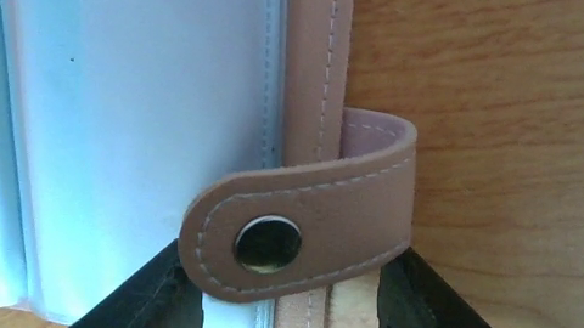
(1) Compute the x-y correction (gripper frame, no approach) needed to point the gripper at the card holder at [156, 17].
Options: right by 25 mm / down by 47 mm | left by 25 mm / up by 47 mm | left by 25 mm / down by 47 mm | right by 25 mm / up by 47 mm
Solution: left by 25 mm / up by 47 mm
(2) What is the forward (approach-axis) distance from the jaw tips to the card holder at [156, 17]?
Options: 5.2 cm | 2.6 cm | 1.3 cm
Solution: 1.3 cm
